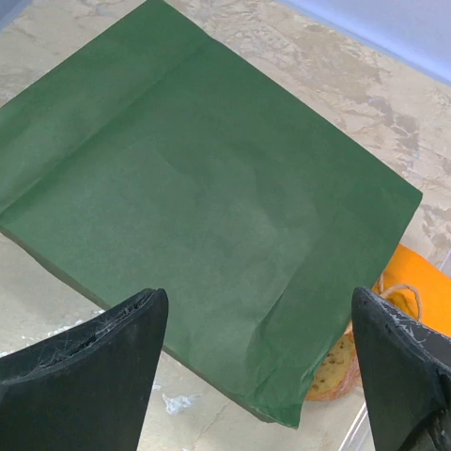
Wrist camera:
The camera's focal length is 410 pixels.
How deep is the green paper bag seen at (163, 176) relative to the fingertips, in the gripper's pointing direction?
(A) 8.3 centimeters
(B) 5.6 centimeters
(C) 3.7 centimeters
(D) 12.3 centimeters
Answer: (D)
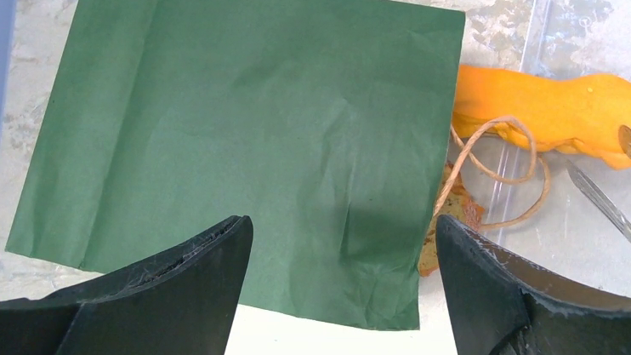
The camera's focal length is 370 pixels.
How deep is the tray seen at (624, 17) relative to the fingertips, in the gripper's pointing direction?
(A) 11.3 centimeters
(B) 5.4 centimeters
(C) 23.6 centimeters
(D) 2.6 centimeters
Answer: (C)
